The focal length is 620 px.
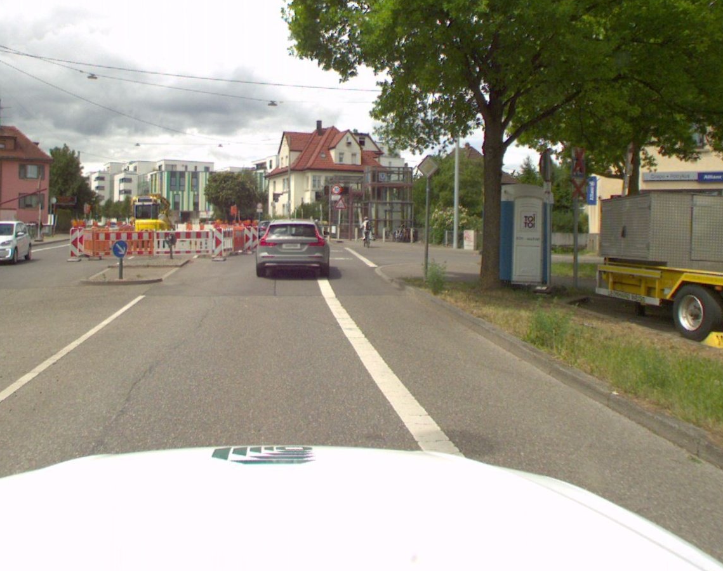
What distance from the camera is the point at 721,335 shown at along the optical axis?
896cm

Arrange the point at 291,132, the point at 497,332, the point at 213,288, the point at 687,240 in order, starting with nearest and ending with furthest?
1. the point at 497,332
2. the point at 687,240
3. the point at 213,288
4. the point at 291,132

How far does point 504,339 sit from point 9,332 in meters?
6.32

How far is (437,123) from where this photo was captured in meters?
16.0

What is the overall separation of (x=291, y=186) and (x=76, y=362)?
6729 centimetres

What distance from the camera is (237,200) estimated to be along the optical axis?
70771 mm

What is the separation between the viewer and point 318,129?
250 feet

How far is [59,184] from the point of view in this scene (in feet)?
231

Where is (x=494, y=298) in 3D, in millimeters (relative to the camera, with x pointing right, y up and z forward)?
(2258, -175, 11862)

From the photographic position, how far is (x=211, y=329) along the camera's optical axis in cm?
820

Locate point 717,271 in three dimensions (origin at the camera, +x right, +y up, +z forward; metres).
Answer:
(5.18, 0.28, 10.38)

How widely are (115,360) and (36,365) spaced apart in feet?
2.60

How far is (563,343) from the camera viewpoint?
701 cm

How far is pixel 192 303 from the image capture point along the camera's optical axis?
10.6m

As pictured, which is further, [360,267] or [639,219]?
[360,267]

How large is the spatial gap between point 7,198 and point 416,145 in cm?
5194

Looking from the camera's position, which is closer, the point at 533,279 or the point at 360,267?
the point at 533,279

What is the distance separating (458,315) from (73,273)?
1134 cm

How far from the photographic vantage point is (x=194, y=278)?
1494cm

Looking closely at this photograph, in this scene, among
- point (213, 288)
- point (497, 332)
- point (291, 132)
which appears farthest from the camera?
point (291, 132)

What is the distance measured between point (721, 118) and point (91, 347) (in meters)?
13.2

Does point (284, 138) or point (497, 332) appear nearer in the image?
point (497, 332)

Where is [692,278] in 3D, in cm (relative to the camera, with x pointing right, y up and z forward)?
(428, 16, 922)
